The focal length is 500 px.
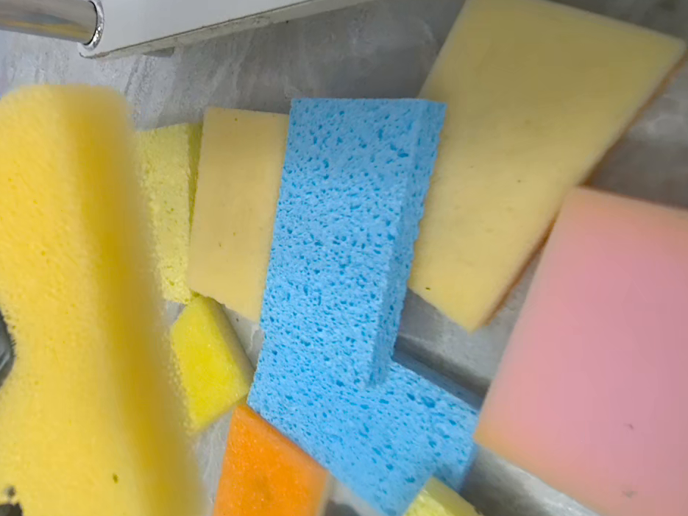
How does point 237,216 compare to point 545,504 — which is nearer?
point 545,504

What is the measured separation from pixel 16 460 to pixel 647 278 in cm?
20.3

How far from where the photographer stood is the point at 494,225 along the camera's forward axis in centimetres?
23.1

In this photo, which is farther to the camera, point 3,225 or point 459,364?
point 459,364

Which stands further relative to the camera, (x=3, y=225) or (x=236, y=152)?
(x=236, y=152)

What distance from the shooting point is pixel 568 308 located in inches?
8.38

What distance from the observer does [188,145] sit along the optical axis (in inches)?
12.86

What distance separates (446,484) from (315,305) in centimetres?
9.4

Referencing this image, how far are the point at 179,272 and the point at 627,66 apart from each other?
0.836 feet

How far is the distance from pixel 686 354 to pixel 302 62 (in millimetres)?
206

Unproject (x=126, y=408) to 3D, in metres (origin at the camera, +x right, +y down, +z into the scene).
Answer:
(-0.050, 0.033, 0.106)

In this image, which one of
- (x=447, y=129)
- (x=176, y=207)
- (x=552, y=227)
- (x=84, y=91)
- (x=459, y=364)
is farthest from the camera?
(x=176, y=207)

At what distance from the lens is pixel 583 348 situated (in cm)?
21.2

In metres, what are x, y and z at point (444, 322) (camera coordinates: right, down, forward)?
(0.042, 0.029, 0.267)

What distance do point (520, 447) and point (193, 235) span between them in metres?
0.207

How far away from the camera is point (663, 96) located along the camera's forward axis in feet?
0.729

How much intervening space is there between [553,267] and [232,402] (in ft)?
0.646

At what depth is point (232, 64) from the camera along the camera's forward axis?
32.1 cm

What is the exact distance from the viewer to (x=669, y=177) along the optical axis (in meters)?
0.224

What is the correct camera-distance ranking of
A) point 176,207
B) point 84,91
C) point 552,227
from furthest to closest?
point 176,207
point 552,227
point 84,91

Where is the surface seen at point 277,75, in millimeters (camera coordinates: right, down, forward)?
(-42, -104, 304)

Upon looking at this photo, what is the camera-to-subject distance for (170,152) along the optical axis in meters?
0.336

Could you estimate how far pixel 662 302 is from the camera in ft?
0.658
